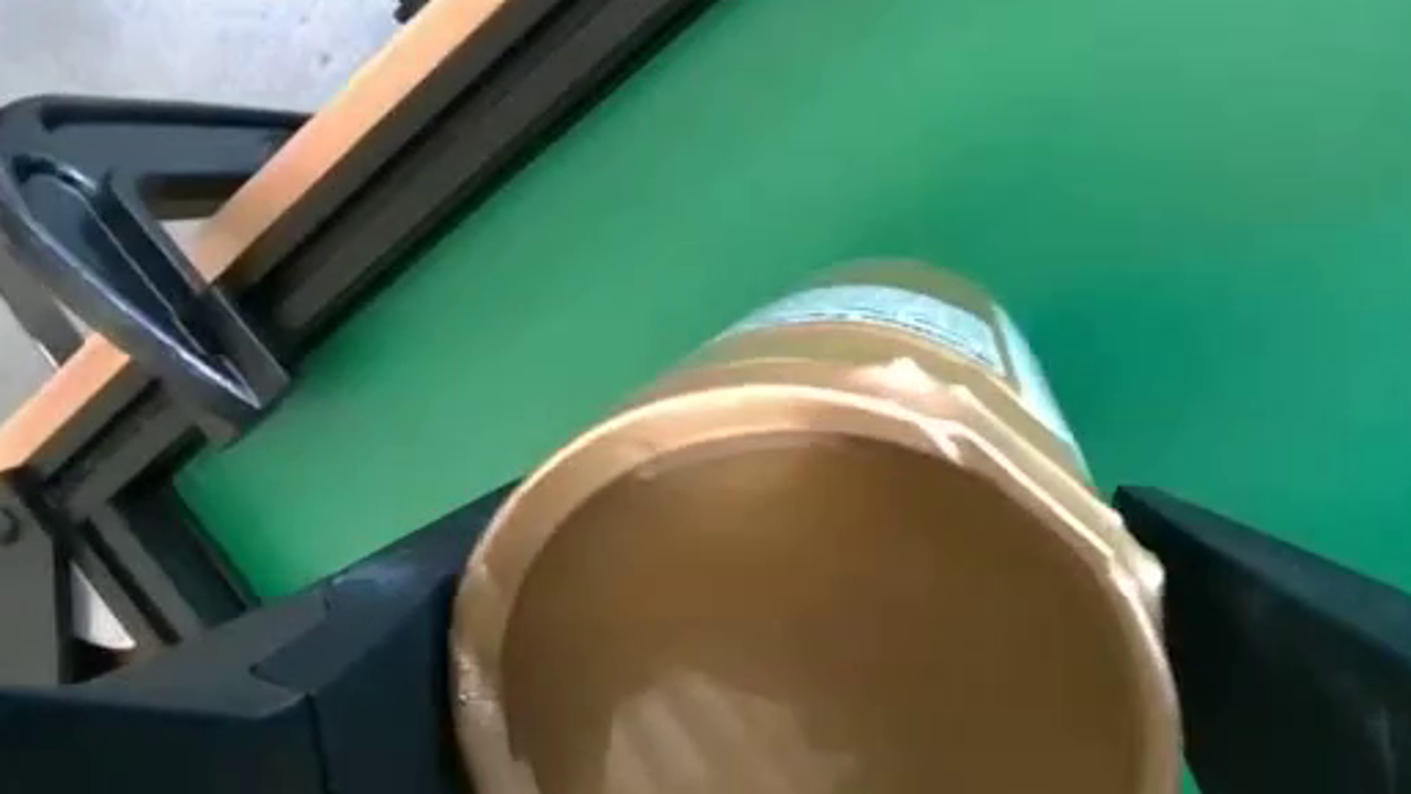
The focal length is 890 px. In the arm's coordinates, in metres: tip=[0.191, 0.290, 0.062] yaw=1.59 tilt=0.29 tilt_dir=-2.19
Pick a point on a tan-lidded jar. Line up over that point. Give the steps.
Tan-lidded jar: pixel (811, 614)
Where the gripper would land: (834, 530)
Offset right in the image: about 0.002 m
Offset up in the image: about 0.003 m
Image right, in the arm's axes = (cos(yaw), sin(yaw)) = (cos(1.59), sin(1.59)) = (-0.019, 1.000)
Image up, in the arm's axes = (-sin(yaw), cos(yaw)) = (-1.000, -0.019)
Move = offset right * image right + offset up * image up = 0.002 * (-0.019, 1.000) + 0.003 * (-1.000, -0.019) = (-0.003, 0.002) m
New position = tip + move = (0.191, 0.290) + (-0.003, 0.002) = (0.188, 0.292) m
Length of the move = sqrt((-0.003)^2 + 0.002^2) = 0.004 m
Lined up before moving (within 0.02 m)? 0.004 < 0.02, so yes
